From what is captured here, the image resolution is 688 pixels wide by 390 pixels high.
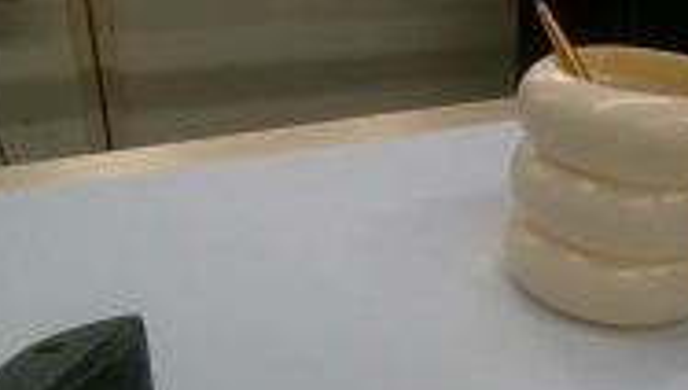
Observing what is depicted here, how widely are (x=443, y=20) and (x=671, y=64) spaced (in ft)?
5.062

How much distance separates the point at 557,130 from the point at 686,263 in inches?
3.00

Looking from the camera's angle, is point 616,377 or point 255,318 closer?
point 616,377

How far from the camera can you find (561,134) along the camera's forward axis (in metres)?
0.304

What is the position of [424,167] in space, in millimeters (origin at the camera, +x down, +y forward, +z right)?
(-16, 490, 50)

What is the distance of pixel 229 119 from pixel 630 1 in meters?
0.831

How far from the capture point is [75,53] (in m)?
1.535

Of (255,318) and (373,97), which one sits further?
(373,97)

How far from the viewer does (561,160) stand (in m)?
0.310

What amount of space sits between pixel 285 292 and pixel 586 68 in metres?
0.168

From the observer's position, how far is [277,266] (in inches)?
14.72

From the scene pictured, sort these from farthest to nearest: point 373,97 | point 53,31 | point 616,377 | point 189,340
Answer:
point 373,97 > point 53,31 > point 189,340 > point 616,377

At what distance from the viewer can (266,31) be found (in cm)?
168.3

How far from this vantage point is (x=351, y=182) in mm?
468

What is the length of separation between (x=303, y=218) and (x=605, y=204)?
0.170m

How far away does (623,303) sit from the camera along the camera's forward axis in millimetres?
311

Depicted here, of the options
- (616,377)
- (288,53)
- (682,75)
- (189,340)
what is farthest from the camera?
(288,53)

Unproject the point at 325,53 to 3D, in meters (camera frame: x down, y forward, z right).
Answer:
(-0.295, 1.756, -0.031)

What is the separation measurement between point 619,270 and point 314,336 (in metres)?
0.126

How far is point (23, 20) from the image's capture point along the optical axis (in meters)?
1.476

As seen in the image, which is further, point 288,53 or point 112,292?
point 288,53

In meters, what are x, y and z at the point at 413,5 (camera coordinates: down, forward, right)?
(-0.413, 1.810, 0.160)

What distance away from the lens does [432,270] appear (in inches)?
14.53
